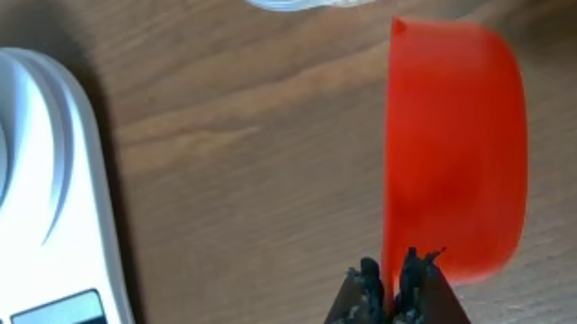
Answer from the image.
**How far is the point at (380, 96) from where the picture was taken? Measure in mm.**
Depth: 287 mm.

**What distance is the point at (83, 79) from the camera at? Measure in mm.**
Its depth is about 385 mm.

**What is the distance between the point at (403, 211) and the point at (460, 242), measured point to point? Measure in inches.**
That's roughly 0.5 in.

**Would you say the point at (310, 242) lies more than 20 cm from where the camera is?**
yes

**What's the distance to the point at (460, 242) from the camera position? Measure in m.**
0.108 m, roughly.

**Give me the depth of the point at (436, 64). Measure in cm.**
Roughly 11.5 cm.

